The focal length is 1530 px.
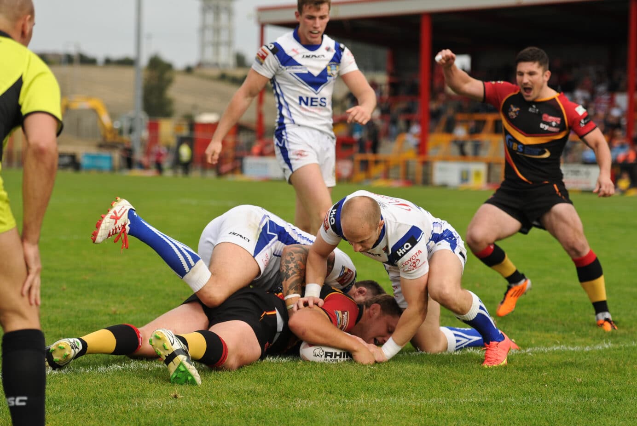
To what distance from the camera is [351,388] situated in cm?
834

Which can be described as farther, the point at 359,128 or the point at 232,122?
the point at 359,128

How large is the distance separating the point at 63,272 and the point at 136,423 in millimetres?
9610

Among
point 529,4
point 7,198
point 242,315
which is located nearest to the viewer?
point 7,198

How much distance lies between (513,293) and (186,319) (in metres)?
4.49

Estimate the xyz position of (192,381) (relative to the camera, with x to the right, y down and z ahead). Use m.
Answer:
(-0.68, 0.91, 8.29)

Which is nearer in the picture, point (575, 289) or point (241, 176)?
point (575, 289)

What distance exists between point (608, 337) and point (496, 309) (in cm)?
225

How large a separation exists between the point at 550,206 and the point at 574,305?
1353 mm

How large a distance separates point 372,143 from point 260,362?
5266 cm

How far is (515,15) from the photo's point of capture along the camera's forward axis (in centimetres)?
6247

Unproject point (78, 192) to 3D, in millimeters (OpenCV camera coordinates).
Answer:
(-6469, -557, 41219)

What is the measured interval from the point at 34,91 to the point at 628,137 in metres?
45.3

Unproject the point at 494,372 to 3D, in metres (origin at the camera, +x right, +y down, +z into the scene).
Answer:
(1.06, 0.96, 9.25)

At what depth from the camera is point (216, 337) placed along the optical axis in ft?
28.9

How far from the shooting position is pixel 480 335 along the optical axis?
10.7 meters

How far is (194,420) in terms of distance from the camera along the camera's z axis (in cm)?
703

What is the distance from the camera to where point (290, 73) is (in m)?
13.4

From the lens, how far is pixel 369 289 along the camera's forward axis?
1101 centimetres

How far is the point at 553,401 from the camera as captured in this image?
7.94m

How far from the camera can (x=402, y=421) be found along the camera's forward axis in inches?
281

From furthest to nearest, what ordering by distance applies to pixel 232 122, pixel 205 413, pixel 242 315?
pixel 232 122 > pixel 242 315 > pixel 205 413

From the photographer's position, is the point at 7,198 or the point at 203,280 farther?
the point at 203,280
